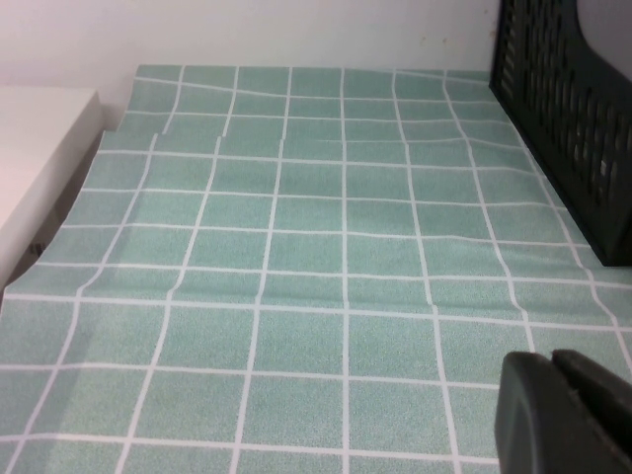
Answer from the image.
From the viewpoint of this photo, the surface at (62, 367) is 314 mm away.
From the camera's viewpoint, the farther of the surface at (277, 20) and the surface at (455, 155) is the surface at (277, 20).
Taking depth into account, the surface at (616, 210) and the surface at (277, 20) are 341 mm apart.
